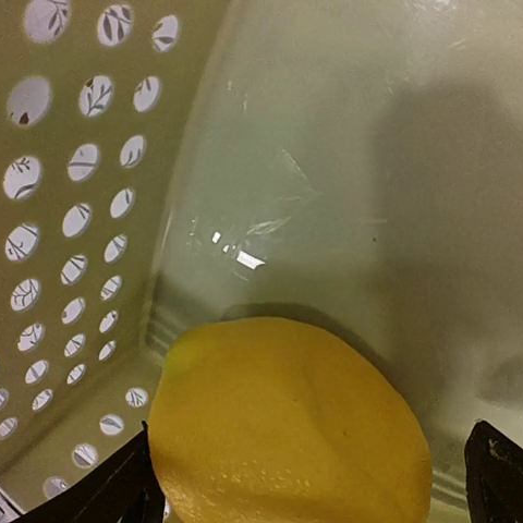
whats the distance to the yellow lemon from the gripper fingers
Use a full sentence. -> Measured from the fingertips, the yellow lemon is 2.6 centimeters away.
